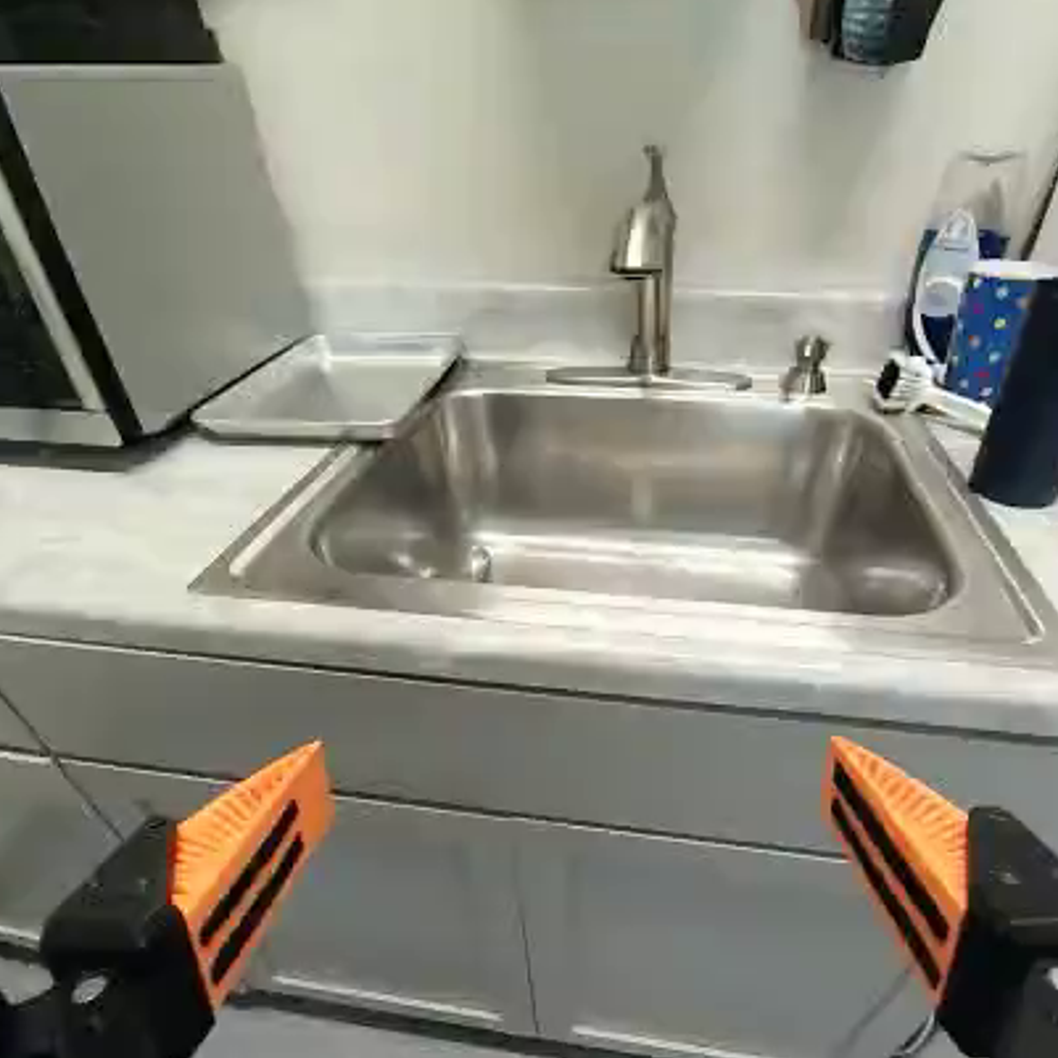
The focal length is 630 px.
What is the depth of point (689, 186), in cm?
75.7
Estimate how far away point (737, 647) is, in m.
0.416
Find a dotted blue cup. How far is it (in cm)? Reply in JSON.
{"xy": [995, 310], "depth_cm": 63.3}
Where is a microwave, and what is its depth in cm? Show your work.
Pixel: (56, 246)
Edge pixels: (4, 67), (8, 439)
Size in the image = sqrt((8 - 4)^2 + (439 - 67)^2) = 372 px
Physical size ≈ 31.3 cm
Depth = focal length * physical size / size in the image = 630 * 31.3 / 372 = 53.0 cm
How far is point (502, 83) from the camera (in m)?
0.718
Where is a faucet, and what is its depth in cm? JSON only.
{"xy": [642, 257], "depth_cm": 52.9}
